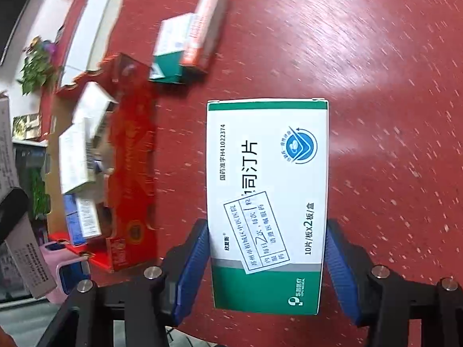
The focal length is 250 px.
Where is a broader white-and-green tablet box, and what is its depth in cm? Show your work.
Pixel: (267, 203)
Opposite edges: (207, 205), (326, 206)
Apparent size = √((326 - 207)² + (206 - 205)²) = 119 px
Actual size ≈ 5.7 cm
Depth = focal length × actual size / apparent size = 250 × 5.7 / 119 = 12.0 cm
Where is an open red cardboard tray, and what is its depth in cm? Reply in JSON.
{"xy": [130, 171], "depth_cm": 30.0}
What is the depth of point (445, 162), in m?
0.209
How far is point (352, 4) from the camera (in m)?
0.258
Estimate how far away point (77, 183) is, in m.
0.255
